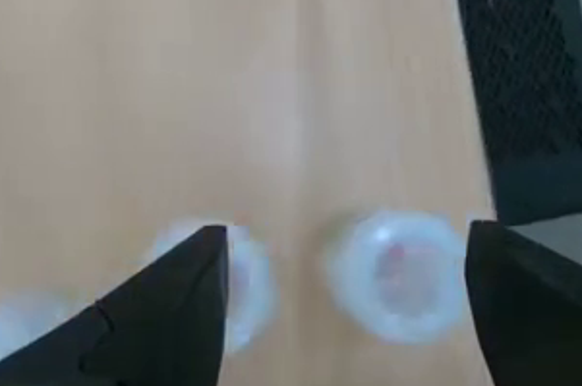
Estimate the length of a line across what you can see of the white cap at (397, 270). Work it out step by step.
True span ≈ 4.4 cm
Edge pixels: (397, 211), (397, 342)
Span in pixels = 342 - 211 = 131 px
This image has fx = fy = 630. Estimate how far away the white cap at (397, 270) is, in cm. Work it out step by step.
Distance from the camera = focal length × true span / span in pixels = 630 × 4.4 / 131 = 21.2 cm
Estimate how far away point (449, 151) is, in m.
0.221
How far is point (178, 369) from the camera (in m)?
0.078
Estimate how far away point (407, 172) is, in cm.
21.9
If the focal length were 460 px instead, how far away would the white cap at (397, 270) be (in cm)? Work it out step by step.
Distance from the camera = focal length × true span / span in pixels = 460 × 4.4 / 131 = 15.5 cm
